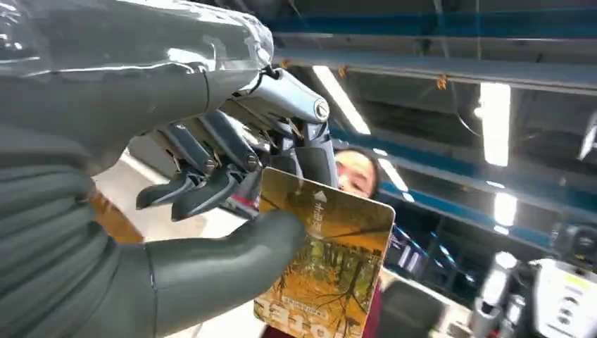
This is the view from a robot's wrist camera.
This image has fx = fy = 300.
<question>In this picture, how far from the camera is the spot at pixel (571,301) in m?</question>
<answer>1.35 meters</answer>
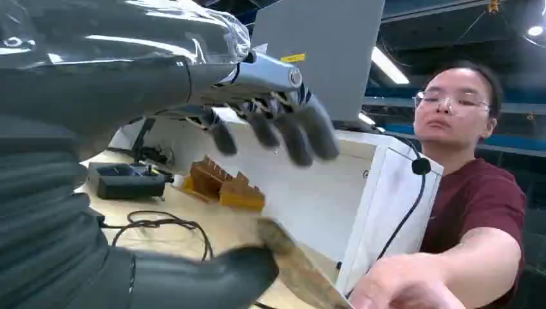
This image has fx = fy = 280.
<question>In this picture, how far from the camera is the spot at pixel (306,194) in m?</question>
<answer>0.71 meters</answer>
